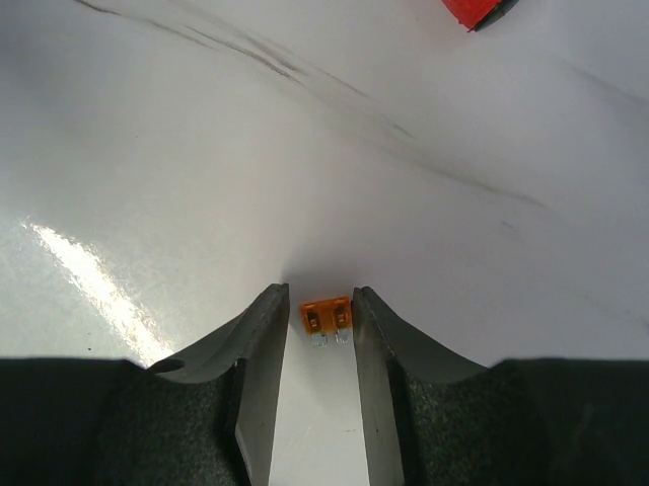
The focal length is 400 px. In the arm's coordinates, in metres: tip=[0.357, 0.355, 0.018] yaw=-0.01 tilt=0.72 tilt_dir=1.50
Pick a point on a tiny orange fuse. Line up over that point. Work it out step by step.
Tiny orange fuse: at (328, 316)
Spot straight below the gripper: (312, 291)
Gap right in the picture ~ 0.005 m
Gap up in the picture ~ -0.009 m
Picture right, in the arm's axes = (cos(yaw), sin(yaw)) = (cos(-0.01), sin(-0.01)) = (1.000, -0.010)
Picture up, in the arm's axes = (-sin(yaw), cos(yaw)) = (0.010, 1.000)
Move = gap right * picture right + gap up * picture up = 0.005 * (1.000, -0.010) + (-0.009) * (0.010, 1.000) = (0.005, -0.009) m
Goal = tip + move = (0.357, 0.355) + (0.005, -0.009) = (0.362, 0.346) m
Distance to move = sqrt(0.005**2 + (-0.009)**2) = 0.010 m
Lined up before the move (within 0.02 m)? 0.010 < 0.02, so yes
